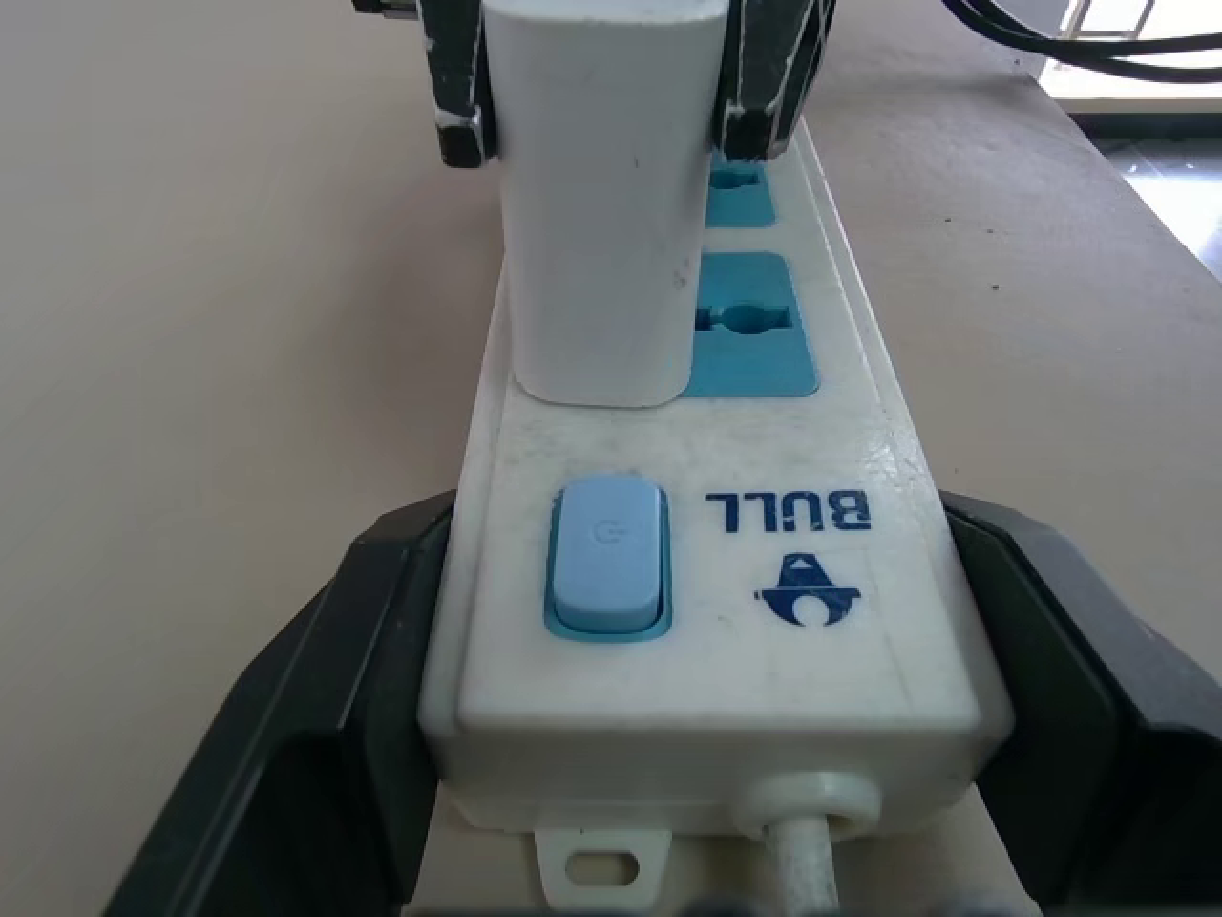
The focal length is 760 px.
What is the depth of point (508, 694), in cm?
7.2
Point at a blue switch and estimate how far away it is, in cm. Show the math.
Pixel: (608, 577)
Endpoints: (553, 554), (668, 560)
Span in pixels = √((668 - 553)² + (560 - 554)²) = 115 px
Real span ≈ 1.2 cm
Depth = focal length · real span / span in pixels = 760 · 1.2 / 115 = 7.9 cm
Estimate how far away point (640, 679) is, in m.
0.073
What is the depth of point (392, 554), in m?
0.080
